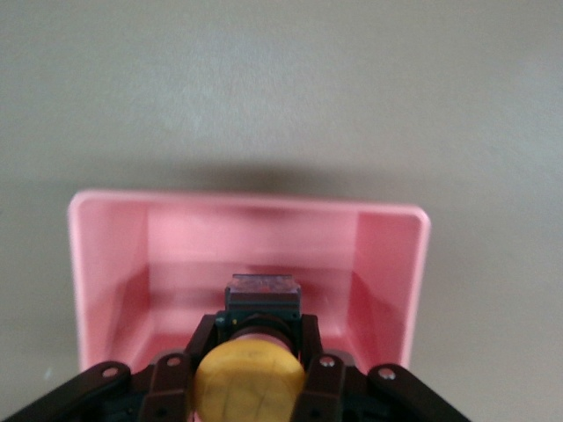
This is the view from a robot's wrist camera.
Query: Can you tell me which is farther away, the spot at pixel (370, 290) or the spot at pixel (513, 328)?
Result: the spot at pixel (513, 328)
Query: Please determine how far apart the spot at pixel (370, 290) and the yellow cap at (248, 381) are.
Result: approximately 0.105 meters
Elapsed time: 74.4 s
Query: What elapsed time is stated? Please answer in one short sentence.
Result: The stated elapsed time is 74.4 seconds.
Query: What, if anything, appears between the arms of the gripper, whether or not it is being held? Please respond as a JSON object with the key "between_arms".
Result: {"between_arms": "round yellow object"}
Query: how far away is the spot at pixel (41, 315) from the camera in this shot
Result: approximately 0.207 meters
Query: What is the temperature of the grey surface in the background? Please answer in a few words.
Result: Cannot be determined from the photograph.
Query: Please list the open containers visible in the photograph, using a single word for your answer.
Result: Bin
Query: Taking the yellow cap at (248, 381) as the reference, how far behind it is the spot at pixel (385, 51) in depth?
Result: approximately 0.087 meters
